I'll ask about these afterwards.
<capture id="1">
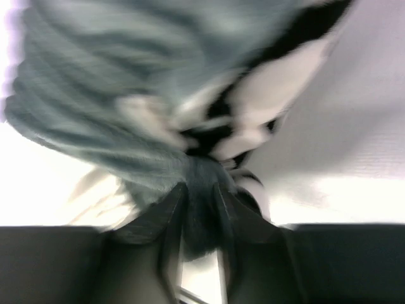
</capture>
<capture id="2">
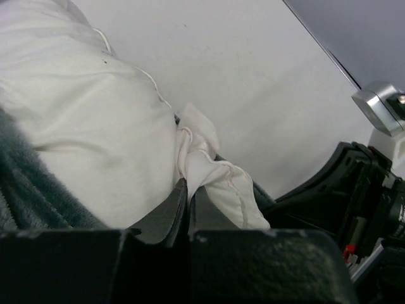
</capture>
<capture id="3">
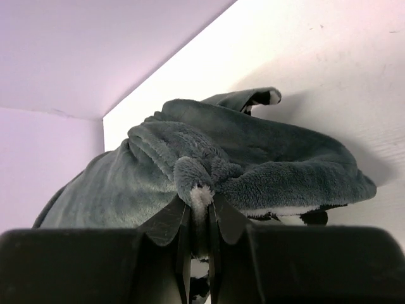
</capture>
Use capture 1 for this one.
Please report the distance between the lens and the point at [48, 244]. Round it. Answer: 3 cm
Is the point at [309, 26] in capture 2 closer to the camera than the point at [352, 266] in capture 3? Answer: no
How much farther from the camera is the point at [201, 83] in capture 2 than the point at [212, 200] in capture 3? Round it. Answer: 37 cm
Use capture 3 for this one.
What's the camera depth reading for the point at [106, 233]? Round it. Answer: 3 cm
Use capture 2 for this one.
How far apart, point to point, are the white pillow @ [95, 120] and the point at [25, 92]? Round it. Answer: 5 cm
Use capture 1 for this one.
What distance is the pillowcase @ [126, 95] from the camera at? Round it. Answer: 20 cm
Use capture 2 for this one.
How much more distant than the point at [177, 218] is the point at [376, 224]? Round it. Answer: 11 cm
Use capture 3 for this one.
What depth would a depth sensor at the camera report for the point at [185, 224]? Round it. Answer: 8 cm
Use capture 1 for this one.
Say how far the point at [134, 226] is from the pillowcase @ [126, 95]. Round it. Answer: 15 cm
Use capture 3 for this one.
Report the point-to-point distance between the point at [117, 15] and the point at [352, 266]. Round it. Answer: 62 cm
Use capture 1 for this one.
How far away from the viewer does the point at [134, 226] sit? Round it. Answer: 8 cm
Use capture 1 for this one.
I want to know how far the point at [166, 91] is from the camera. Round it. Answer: 18 cm
